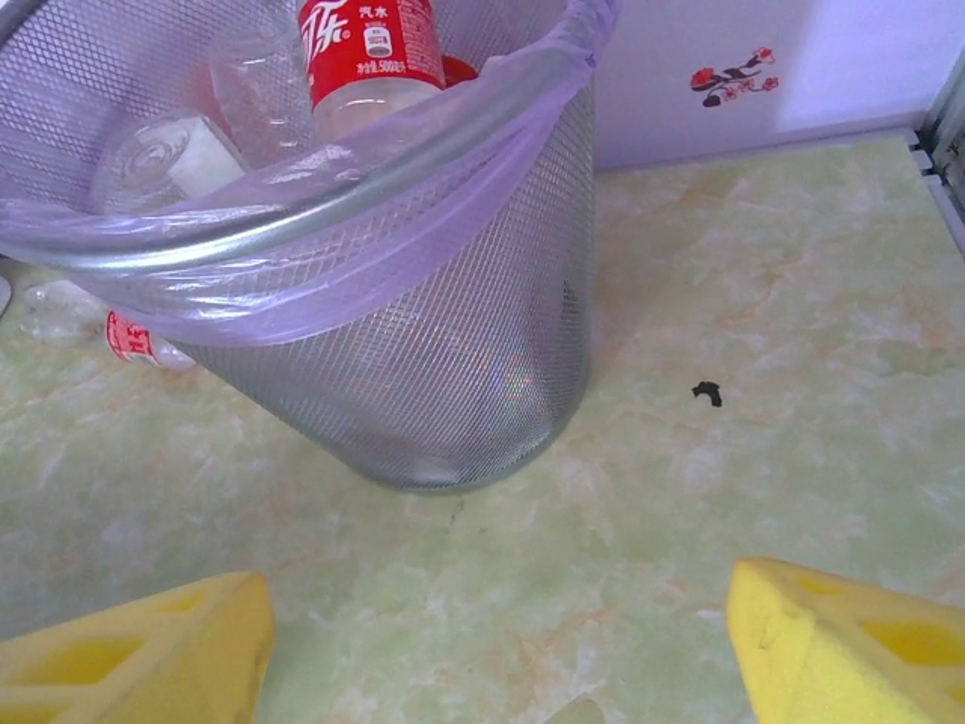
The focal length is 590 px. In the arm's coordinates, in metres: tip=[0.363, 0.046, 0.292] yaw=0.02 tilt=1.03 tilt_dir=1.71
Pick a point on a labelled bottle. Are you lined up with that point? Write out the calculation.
Labelled bottle: pixel (365, 46)
Where the gripper would land, going straight down: (599, 700)
Offset right in the image ~ -0.054 m
Offset up in the image ~ 0.220 m
Image right, in the arm's axes = (cos(yaw), sin(yaw)) = (cos(0.02), sin(0.02)) = (1.000, 0.020)
Image up, in the arm's axes = (-sin(yaw), cos(yaw)) = (-0.020, 1.000)
Move = offset right * image right + offset up * image up = -0.054 * (1.000, 0.020) + 0.220 * (-0.020, 1.000) = (-0.058, 0.219) m
New position = tip + move = (0.363, 0.046) + (-0.058, 0.219) = (0.305, 0.265) m
Length of the move = sqrt((-0.058)**2 + 0.219**2) = 0.227 m
Lined up (within 0.02 m)? 0.227 >= 0.02, so no
